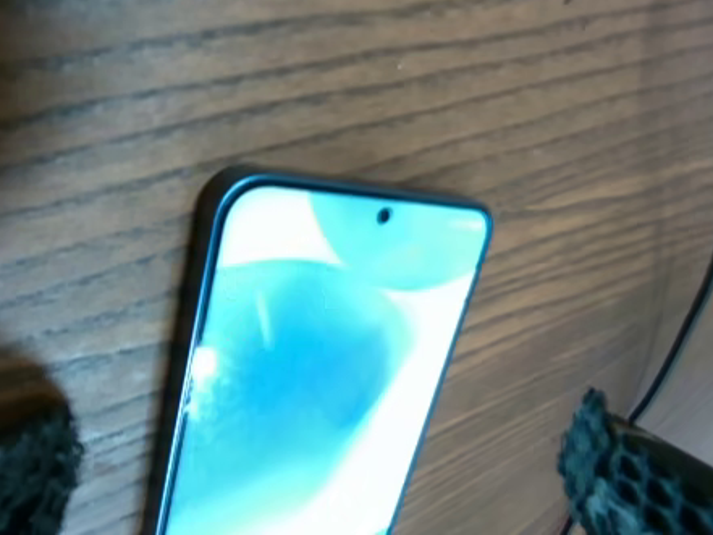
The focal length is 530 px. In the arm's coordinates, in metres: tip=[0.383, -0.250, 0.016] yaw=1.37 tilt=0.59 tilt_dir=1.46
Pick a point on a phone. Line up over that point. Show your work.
Phone: at (332, 273)
Going straight down, the gripper lands at: (267, 370)
Error right in the image ≈ 0.016 m
Error up in the image ≈ 0.018 m
Image right, in the arm's axes = (cos(yaw), sin(yaw)) = (cos(1.37), sin(1.37)) = (0.199, 0.980)
Image up, in the arm's axes = (-sin(yaw), cos(yaw)) = (-0.980, 0.199)
Move = error right × image right + error up × image up = 0.016 × (0.199, 0.980) + 0.018 × (-0.980, 0.199) = (-0.014, 0.019) m
Goal = tip + move = (0.383, -0.250) + (-0.014, 0.019) = (0.369, -0.231) m
Length of the move = √((-0.014)² + 0.019²) = 0.024 m
Lined up before moving (within 0.02 m)? 0.024 ≥ 0.02, so no
